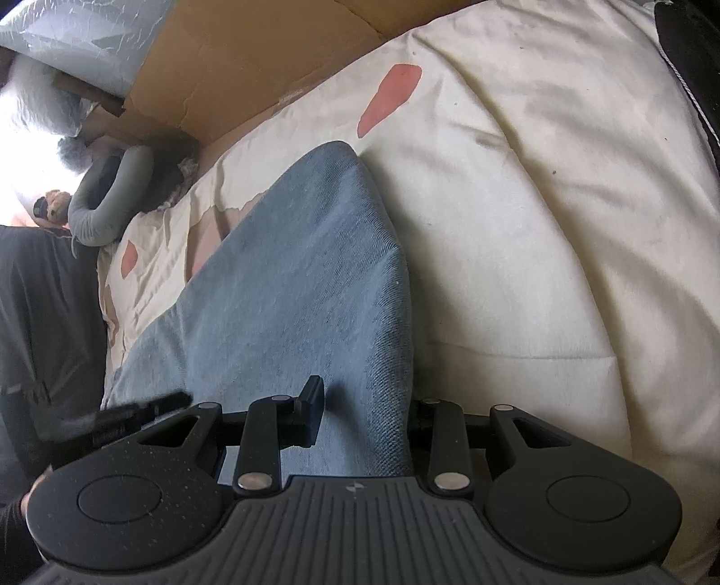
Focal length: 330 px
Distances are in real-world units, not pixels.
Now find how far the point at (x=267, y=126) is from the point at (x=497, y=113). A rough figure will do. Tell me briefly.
I get 31 cm.
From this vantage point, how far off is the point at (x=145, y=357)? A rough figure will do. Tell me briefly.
Around 35 cm.
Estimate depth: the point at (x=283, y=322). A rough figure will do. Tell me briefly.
Roughly 20 cm from the viewpoint.
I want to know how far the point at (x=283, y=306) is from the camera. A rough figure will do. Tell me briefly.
The depth is 21 cm.
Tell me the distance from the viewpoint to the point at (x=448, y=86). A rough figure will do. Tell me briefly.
It's about 18 cm away.
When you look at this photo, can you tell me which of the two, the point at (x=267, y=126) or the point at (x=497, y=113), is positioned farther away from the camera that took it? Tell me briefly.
My answer is the point at (x=267, y=126).
